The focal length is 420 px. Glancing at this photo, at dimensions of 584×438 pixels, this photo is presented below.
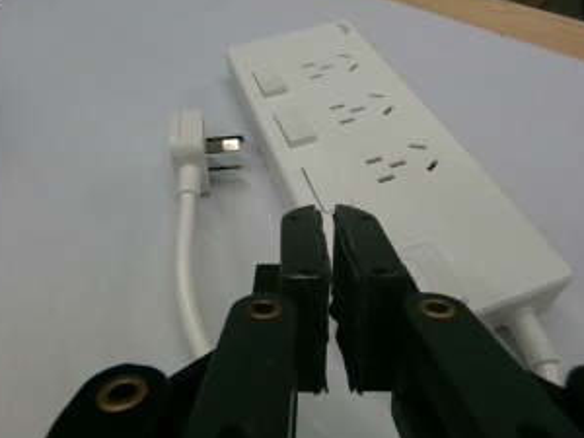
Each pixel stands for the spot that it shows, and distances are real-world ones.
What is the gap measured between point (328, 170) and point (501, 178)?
0.315ft

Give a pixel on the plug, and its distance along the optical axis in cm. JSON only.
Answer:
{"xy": [197, 148], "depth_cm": 20.2}

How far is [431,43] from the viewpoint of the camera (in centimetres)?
30.5

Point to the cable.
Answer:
(185, 263)

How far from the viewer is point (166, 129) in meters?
0.264

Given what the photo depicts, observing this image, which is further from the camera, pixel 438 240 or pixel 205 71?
pixel 205 71

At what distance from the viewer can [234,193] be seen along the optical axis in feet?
0.743

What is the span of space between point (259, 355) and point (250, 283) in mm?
133

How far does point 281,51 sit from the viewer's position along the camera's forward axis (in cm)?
26.4

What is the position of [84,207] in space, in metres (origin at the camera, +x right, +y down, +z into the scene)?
(-0.112, -0.006, 0.228)

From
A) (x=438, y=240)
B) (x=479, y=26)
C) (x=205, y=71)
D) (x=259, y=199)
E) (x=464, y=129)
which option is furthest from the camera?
(x=479, y=26)

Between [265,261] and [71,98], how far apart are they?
0.660 ft

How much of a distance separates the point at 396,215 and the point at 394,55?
0.554ft

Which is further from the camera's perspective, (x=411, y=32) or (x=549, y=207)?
(x=411, y=32)

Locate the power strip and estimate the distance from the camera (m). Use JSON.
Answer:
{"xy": [394, 164], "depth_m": 0.197}

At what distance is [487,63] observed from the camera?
286 mm

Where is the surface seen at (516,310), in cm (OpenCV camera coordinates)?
(8.5, 3.5, 16.0)

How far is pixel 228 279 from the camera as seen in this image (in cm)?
19.4

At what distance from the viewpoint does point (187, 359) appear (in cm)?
17.2

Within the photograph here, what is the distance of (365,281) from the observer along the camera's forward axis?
7.5 cm
